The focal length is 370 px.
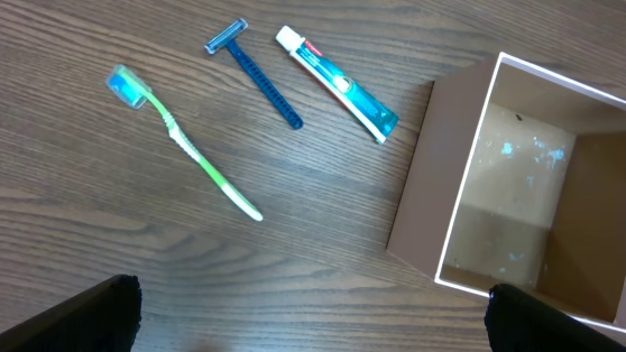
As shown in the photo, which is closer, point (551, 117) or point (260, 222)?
point (260, 222)

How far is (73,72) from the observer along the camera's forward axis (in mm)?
319

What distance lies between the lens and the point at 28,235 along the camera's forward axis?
0.318m

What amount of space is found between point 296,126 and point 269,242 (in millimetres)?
115

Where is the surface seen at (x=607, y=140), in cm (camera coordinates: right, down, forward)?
(30.3, -3.6, 37.0)

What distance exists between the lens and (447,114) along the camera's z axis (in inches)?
13.01

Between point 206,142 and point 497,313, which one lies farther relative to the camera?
point 206,142

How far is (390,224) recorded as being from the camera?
0.376 meters

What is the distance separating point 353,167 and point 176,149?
17.1 centimetres

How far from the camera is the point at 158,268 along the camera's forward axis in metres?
0.338

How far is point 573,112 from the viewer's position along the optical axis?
34.6cm

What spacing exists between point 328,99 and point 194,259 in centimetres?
20.0

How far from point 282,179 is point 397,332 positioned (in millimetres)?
200

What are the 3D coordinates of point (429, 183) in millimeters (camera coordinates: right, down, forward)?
(103, 6, 325)

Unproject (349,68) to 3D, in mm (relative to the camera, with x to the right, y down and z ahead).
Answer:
(37, -107, 363)

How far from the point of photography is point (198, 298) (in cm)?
34.5

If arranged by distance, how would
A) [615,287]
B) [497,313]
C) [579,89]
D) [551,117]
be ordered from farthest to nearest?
[551,117] → [615,287] → [579,89] → [497,313]

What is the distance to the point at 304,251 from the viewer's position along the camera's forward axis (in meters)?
0.361

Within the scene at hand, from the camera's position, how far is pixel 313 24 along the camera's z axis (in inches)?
13.98

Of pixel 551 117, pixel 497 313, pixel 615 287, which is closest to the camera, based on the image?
pixel 497 313

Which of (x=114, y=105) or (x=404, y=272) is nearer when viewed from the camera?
(x=114, y=105)

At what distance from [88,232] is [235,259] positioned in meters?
0.133

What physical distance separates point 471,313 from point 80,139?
1.402 ft
